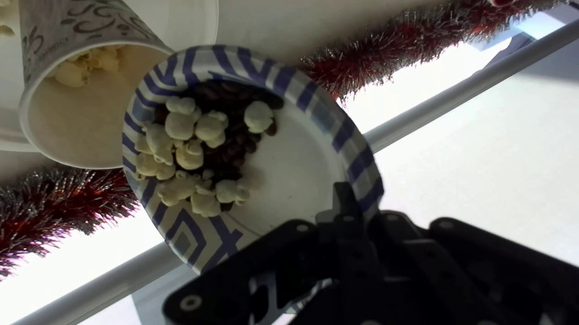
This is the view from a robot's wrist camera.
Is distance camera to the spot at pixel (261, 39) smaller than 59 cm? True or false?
true
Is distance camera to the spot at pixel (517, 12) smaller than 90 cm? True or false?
true
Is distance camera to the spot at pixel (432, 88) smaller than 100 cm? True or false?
true
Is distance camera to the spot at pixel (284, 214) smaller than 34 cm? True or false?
true
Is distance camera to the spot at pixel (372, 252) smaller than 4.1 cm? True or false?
false
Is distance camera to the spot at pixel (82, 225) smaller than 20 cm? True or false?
false
